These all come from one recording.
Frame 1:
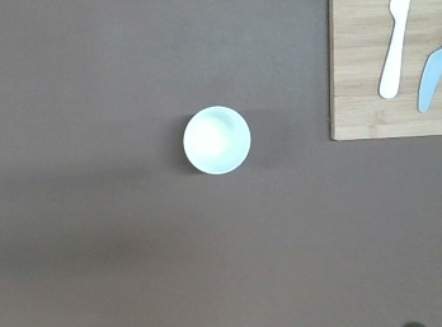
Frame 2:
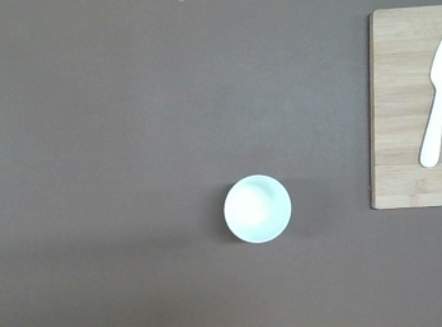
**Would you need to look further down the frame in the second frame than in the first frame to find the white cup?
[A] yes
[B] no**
A

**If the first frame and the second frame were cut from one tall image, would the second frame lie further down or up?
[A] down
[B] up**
B

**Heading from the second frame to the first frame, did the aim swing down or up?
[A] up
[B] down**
B

